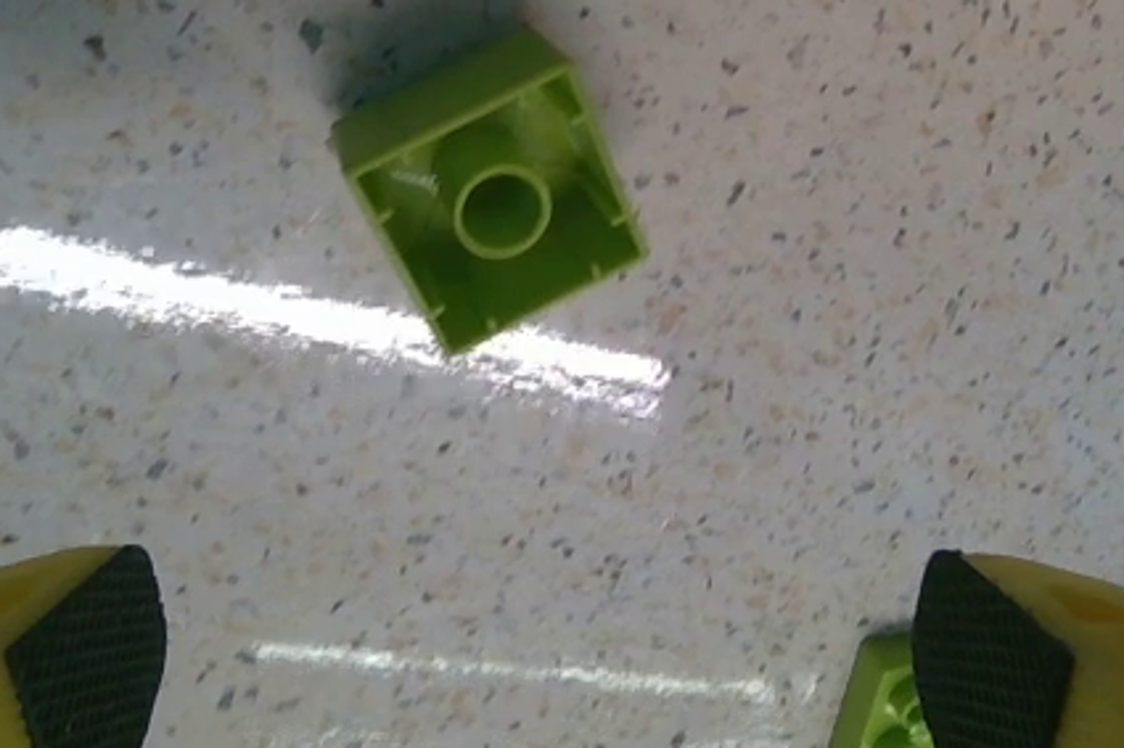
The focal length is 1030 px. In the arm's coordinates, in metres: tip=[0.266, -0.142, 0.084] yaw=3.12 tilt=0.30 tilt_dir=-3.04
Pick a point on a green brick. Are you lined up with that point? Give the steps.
Green brick: at (480, 167)
Where the gripper would land: (424, 326)
Error right in the picture ~ 0.008 m
Error up in the picture ~ 0.021 m
Picture right, in the arm's axes = (cos(yaw), sin(yaw)) = (cos(3.12), sin(3.12)) = (-1.000, 0.022)
Picture up, in the arm's axes = (-sin(yaw), cos(yaw)) = (-0.022, -1.000)
Move = error right * picture right + error up * picture up = 0.008 * (-1.000, 0.022) + 0.021 * (-0.022, -1.000) = (-0.008, -0.021) m
New position = tip + move = (0.266, -0.142) + (-0.008, -0.021) = (0.258, -0.163) m
Distance to move = sqrt((-0.008)**2 + (-0.021)**2) = 0.022 m
Lined up (within 0.02 m)? 0.022 >= 0.02, so no
